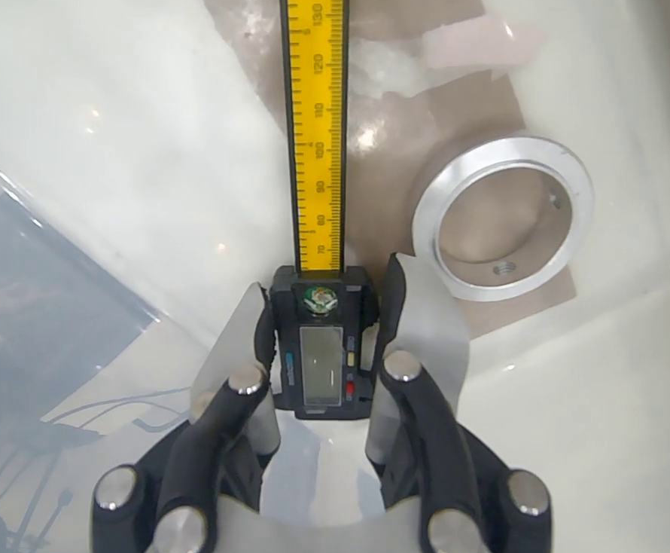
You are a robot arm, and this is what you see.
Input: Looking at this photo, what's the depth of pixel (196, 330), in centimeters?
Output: Approx. 14.0 centimeters.
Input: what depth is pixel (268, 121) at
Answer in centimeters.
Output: Approx. 10.1 centimeters.
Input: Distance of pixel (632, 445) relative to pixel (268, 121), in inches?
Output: Approx. 9.1 inches.
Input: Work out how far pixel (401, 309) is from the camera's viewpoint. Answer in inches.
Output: Approx. 3.8 inches.
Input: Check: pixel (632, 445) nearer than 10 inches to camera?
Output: Yes.
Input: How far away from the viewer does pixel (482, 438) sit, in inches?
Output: Approx. 6.8 inches.
